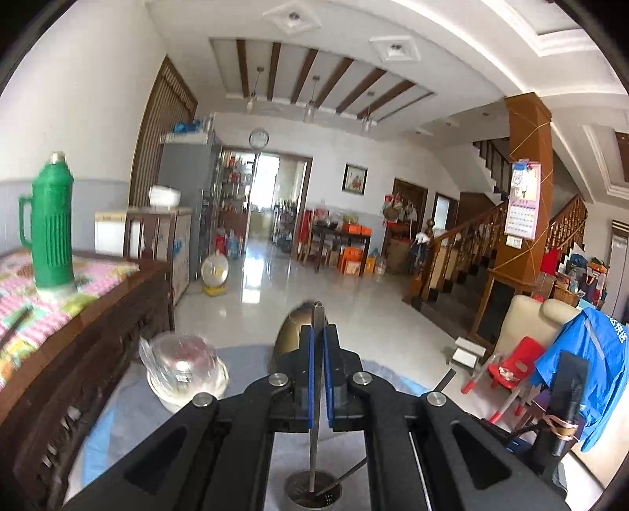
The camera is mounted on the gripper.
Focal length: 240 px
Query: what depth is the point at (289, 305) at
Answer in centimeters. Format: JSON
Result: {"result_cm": 255.5}
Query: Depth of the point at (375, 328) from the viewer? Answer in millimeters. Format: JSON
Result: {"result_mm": 2353}
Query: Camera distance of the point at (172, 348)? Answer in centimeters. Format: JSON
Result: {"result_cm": 39.1}
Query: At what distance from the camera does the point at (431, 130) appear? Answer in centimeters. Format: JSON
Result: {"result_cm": 345.2}
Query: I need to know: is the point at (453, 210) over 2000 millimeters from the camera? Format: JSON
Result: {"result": true}
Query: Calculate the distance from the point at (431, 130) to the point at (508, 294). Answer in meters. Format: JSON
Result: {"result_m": 3.270}
